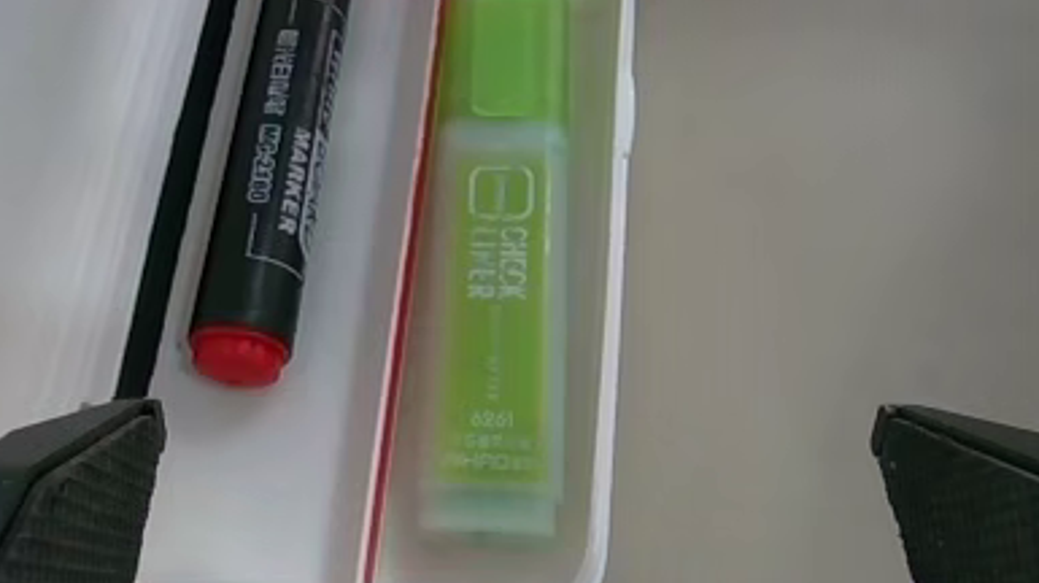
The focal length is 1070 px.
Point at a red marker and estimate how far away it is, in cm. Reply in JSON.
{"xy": [282, 112], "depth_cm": 20.0}
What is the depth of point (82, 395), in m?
0.190
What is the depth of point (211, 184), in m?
0.209
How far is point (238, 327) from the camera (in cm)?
18.4
